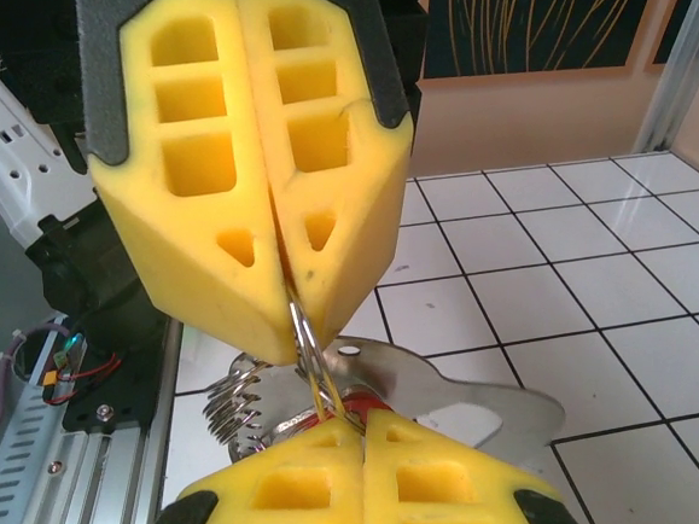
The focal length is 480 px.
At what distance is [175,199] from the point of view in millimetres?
69

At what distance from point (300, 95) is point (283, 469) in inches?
2.41

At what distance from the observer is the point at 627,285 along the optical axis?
50.2 cm

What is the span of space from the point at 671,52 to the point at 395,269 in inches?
21.87

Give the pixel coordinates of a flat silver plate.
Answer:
[461, 386]

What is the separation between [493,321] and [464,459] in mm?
418

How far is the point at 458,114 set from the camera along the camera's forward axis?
0.703 meters

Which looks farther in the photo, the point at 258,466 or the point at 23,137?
the point at 23,137

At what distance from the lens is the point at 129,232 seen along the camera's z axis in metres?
0.074

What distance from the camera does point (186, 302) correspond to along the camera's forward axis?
8.0 centimetres

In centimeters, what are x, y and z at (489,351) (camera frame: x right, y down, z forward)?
(13.0, 8.4, 44.2)

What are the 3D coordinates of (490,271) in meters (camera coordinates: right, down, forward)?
(0.156, 0.010, 0.526)

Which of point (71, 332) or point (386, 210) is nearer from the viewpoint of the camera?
point (386, 210)

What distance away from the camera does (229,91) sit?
7.6cm

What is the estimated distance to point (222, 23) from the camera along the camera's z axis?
8.1 cm

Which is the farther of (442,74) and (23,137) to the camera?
(442,74)

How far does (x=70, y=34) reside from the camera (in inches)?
4.04
